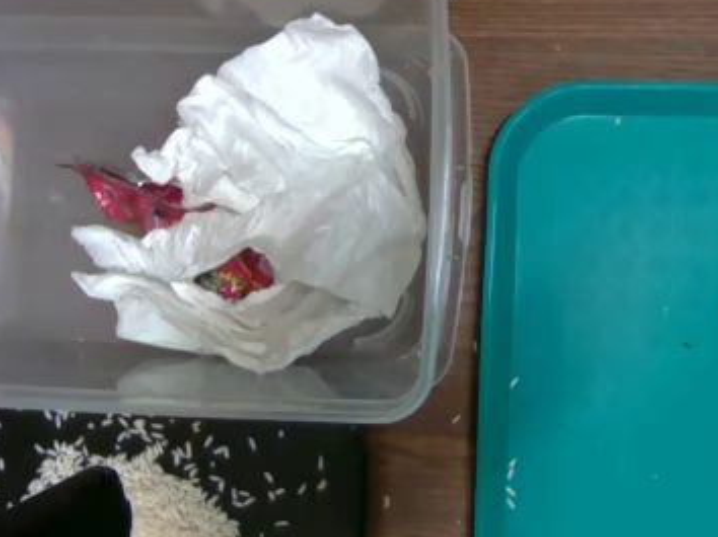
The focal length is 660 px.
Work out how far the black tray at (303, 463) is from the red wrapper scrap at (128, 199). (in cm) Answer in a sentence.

The distance of the black tray at (303, 463) from the red wrapper scrap at (128, 199) is about 15.9cm.

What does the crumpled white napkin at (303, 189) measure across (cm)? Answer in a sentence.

The span of the crumpled white napkin at (303, 189) from edge to edge is 16.1cm.

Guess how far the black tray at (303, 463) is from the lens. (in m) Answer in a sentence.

Relative to the camera, the black tray at (303, 463) sits at a depth of 0.347m.

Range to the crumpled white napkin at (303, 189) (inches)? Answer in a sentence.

The crumpled white napkin at (303, 189) sits 12.6in from the camera.

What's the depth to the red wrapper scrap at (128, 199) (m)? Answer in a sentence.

The red wrapper scrap at (128, 199) appears at a camera distance of 0.316m.

